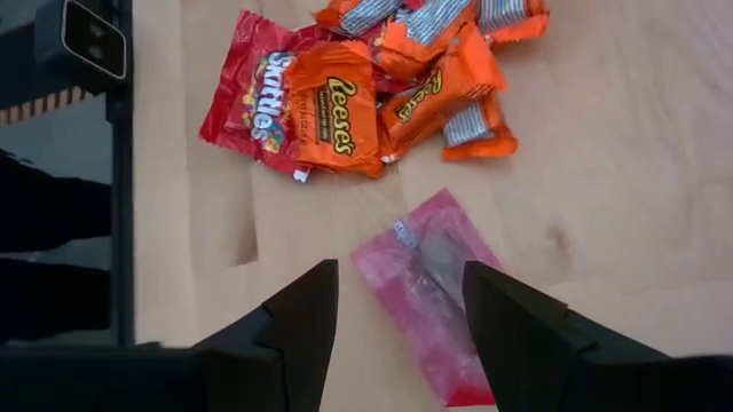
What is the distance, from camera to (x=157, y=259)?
24.8cm

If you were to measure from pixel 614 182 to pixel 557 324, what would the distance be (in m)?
0.158

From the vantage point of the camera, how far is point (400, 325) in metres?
0.199

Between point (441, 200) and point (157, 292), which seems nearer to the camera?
point (441, 200)

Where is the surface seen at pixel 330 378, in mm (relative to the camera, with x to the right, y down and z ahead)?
(-22, 95, 206)

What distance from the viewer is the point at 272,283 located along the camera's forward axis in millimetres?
225

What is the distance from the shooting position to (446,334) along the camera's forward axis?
19.2 cm

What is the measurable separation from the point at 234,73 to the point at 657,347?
0.271 m

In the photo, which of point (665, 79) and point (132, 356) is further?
point (665, 79)

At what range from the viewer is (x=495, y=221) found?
20.1 centimetres

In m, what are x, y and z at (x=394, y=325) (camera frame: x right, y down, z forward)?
(0.014, 0.065, 0.203)

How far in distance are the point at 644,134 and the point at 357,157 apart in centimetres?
15.2

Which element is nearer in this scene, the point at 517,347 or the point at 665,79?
the point at 517,347

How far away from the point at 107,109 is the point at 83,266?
0.119 meters

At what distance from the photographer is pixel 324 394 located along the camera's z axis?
0.205 m

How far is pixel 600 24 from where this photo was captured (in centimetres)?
20.7

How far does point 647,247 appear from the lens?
0.181 meters

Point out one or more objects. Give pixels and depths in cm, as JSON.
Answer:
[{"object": "red shiny packet", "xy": [247, 102], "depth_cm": 22.5}, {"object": "flat orange shiny wrapper", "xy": [333, 115], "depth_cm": 21.6}]
